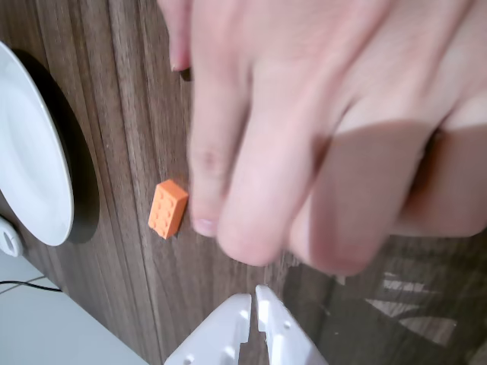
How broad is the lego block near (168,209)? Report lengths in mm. 20 millimeters, roughly.
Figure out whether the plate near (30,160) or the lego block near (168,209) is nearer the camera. The closer one is the lego block.
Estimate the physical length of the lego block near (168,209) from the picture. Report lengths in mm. Probably 35 millimeters.
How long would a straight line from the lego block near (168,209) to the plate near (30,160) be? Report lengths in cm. Estimated: 20 centimeters.
